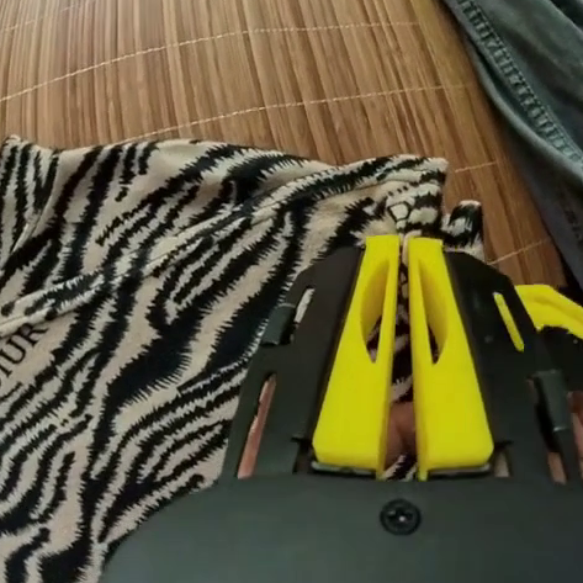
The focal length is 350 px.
Prompt: From this vantage point, how far off is the spot at (163,245)?
A. 7.4 in
B. 2.4 in
C. 4.2 in
Response: A

Prompt: What distance separates the spot at (485,503) from the spot at (579,275)?
A. 10.7 in
B. 16.6 in
Response: A

Prompt: distance from camera to the spot at (579,275)?
A. 4.1 in
B. 8.6 in
C. 18.0 in
D. 37.9 in
Response: B

Prompt: Is it the case that the spot at (485,503) is closer to the camera than the spot at (281,132)?
A. Yes
B. No
Response: A

